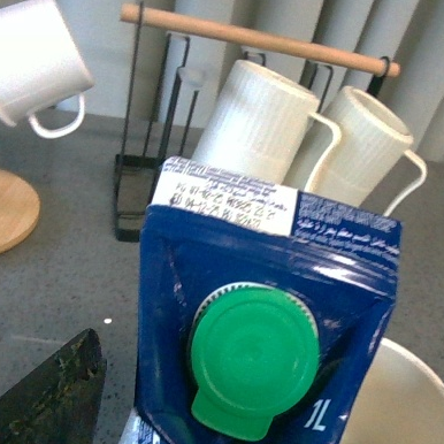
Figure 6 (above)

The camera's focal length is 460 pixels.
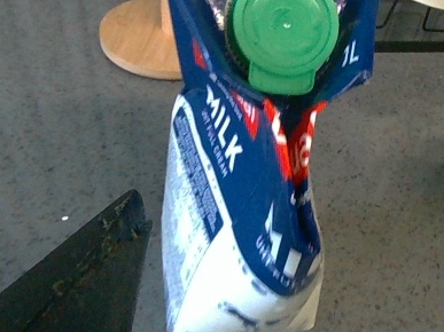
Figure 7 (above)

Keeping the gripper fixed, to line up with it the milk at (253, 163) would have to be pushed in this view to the right.
